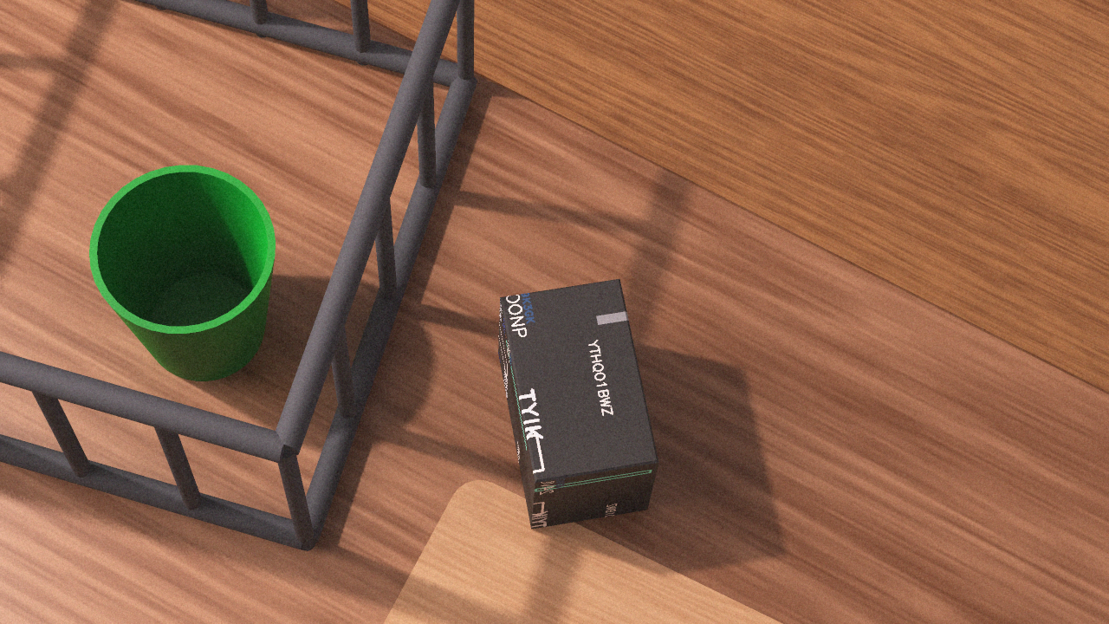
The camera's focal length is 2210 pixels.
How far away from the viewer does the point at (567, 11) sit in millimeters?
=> Depth: 1810 millimeters.
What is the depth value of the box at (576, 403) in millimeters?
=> Close to 839 millimeters.
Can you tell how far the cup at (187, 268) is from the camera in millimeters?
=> That's 911 millimeters.
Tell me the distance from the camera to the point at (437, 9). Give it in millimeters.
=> Estimated at 838 millimeters.
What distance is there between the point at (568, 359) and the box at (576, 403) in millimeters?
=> They're about 18 millimeters apart.
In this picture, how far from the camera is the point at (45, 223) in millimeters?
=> 927 millimeters, roughly.
